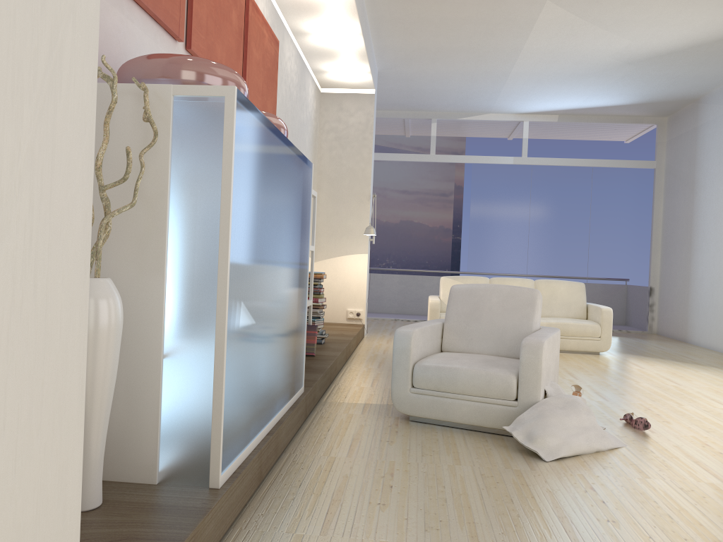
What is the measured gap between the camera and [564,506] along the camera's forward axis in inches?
102

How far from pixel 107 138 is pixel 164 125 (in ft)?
0.67

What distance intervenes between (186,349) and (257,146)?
0.85 m

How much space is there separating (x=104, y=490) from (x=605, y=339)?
6477mm

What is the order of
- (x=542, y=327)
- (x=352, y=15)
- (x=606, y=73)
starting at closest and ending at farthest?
(x=542, y=327), (x=352, y=15), (x=606, y=73)

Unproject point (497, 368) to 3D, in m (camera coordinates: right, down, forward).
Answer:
(0.81, 0.58, 3.71)

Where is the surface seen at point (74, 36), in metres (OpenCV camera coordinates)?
(-0.50, -0.41, 1.09)

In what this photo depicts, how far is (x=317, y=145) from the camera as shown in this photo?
8.11 metres

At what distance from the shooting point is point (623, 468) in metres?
3.12

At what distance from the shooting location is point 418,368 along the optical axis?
12.6 ft

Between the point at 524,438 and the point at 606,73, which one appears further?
the point at 606,73

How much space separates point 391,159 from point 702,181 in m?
4.75

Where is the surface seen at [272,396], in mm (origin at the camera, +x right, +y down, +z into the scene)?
(-420, 594, 2969)

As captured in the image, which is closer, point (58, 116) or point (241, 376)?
point (58, 116)

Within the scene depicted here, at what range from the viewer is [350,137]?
8.20 metres

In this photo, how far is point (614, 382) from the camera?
221 inches

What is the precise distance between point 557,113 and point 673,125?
1813 mm

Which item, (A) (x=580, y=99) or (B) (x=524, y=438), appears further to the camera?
(A) (x=580, y=99)

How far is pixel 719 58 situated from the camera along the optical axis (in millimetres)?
7461

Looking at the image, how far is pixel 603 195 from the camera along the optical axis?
10457 millimetres

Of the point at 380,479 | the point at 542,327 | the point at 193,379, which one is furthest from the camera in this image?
the point at 542,327

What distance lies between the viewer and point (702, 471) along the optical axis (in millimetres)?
3127

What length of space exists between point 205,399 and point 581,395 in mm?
3197
